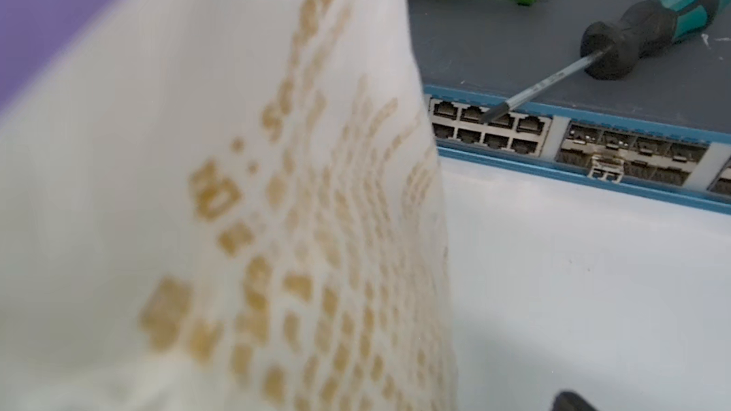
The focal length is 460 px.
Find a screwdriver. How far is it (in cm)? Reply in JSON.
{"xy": [689, 0], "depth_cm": 22.7}
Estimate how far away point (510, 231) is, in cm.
22.5
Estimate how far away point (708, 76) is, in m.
0.23
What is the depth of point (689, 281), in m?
0.20
